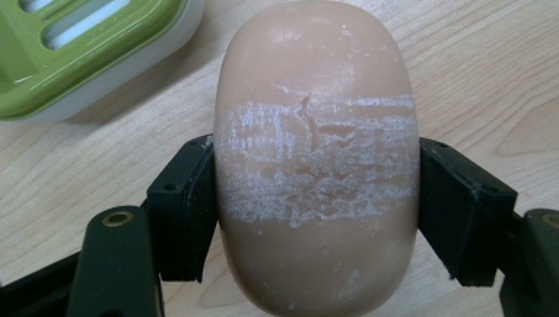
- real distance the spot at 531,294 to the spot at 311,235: 44 mm.
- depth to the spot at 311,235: 72 mm.
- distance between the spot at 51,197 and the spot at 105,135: 39 mm.
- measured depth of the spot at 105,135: 141 mm.
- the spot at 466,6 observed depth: 131 mm.
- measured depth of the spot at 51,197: 145 mm.
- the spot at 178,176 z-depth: 71 mm.
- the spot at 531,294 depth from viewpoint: 60 mm.
